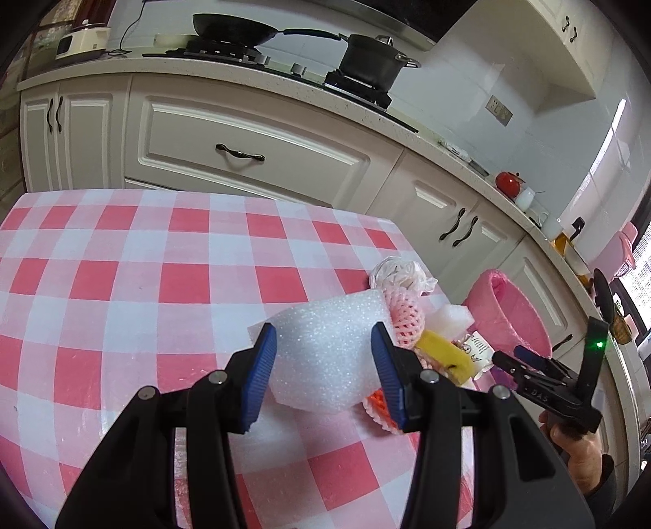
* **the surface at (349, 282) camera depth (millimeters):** 354
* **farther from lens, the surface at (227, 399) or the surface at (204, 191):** surface at (204, 191)
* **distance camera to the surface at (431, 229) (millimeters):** 713
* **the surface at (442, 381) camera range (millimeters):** 74
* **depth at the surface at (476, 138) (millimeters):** 996
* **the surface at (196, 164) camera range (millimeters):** 558
